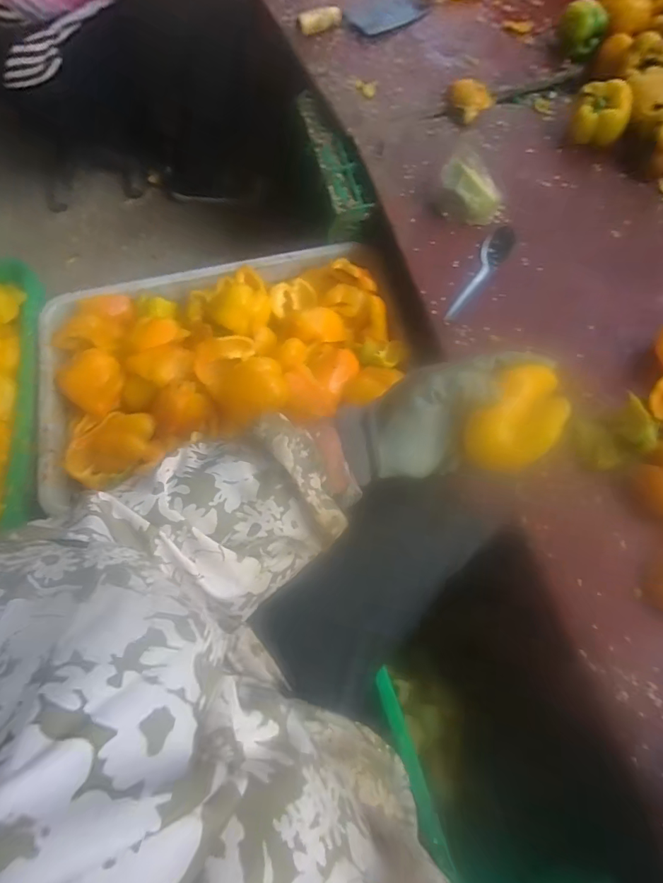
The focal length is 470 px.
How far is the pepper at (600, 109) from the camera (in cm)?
71.1
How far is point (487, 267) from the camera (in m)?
0.617
